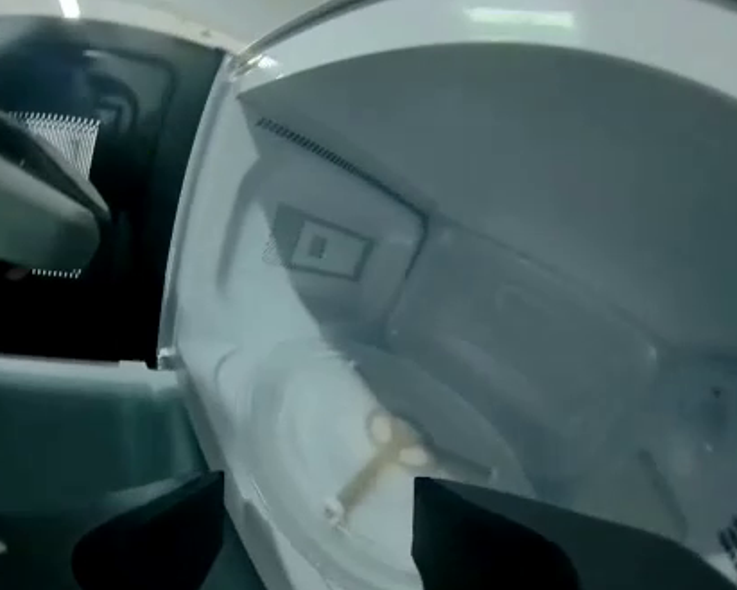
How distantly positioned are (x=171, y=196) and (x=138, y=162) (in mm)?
30

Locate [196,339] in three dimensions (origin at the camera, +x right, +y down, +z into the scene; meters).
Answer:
(-0.134, 0.032, 0.182)

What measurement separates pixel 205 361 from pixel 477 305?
0.29 meters

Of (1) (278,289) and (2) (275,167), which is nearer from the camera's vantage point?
(2) (275,167)

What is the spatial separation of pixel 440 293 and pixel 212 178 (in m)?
0.27

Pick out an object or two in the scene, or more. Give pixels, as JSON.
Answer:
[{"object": "glass plate", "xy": [364, 472]}]

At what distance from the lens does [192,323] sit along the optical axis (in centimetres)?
18.0

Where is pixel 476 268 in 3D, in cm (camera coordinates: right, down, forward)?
(12.4, -3.3, 31.7)

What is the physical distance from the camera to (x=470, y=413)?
0.923ft

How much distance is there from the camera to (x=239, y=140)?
151 mm

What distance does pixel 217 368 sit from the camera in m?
0.17

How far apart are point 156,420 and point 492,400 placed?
334mm

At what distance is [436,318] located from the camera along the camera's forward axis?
340 millimetres

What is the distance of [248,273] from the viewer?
0.21 metres

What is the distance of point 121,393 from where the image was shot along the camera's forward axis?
0.14 m

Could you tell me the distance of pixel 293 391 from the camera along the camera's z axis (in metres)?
0.19

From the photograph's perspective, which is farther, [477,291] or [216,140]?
[477,291]

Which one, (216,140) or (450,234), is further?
(450,234)
